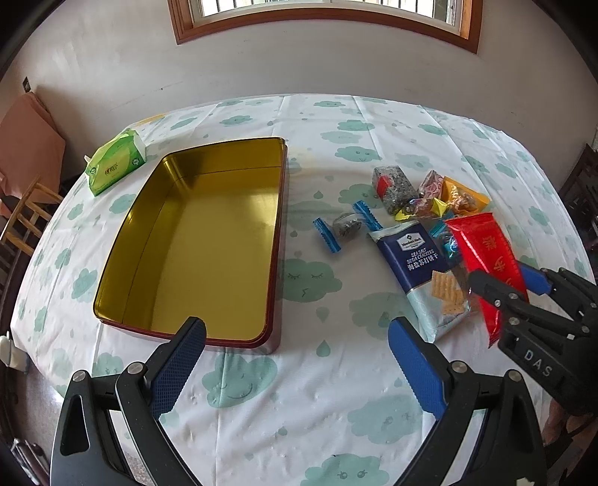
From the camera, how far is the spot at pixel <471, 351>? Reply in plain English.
The distance between the lens and the spot at pixel <471, 351> is 15.7 cm.
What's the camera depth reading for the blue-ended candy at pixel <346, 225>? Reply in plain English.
The blue-ended candy at pixel <346, 225> appears at a camera distance of 21.7 cm.
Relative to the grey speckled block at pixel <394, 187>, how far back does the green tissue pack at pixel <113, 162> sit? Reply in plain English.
Relative to the camera, the green tissue pack at pixel <113, 162> is deeper than the grey speckled block at pixel <394, 187> by 7.3 cm.
